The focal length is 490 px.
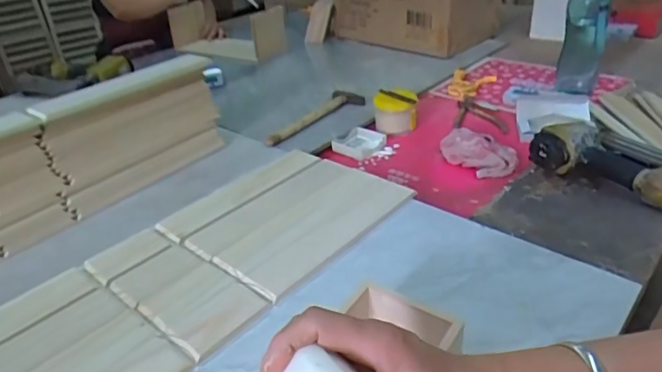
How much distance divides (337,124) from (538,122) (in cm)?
37.1

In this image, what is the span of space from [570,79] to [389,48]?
0.490 meters

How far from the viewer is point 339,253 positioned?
61.4 centimetres

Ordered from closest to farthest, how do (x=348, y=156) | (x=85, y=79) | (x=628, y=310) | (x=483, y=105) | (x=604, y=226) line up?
(x=628, y=310), (x=604, y=226), (x=348, y=156), (x=483, y=105), (x=85, y=79)

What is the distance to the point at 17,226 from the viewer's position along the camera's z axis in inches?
25.44

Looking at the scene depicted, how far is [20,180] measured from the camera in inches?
25.14

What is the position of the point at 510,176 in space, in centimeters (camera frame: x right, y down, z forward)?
(27.6, -1.5, 75.7)

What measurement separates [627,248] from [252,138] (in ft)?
2.029

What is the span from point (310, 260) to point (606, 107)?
2.288 ft

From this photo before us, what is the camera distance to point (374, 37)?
1.408 m

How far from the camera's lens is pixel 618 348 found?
1.063 feet

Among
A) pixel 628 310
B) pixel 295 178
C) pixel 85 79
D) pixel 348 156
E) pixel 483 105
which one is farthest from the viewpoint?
pixel 85 79

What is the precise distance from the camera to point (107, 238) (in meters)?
0.694

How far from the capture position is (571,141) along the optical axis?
70.7 cm

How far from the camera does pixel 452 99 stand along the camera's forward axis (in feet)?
3.456

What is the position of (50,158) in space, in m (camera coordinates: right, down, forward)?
(-0.383, -0.037, 0.671)

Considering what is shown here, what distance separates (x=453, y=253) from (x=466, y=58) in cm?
81.6

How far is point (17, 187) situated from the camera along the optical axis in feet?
2.088

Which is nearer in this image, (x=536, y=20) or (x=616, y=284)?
(x=616, y=284)

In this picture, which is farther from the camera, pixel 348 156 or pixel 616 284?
pixel 348 156

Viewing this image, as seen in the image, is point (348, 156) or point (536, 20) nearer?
point (348, 156)

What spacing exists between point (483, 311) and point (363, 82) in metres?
0.840

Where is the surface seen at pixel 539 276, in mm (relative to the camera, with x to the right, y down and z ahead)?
(230, 100, 542)
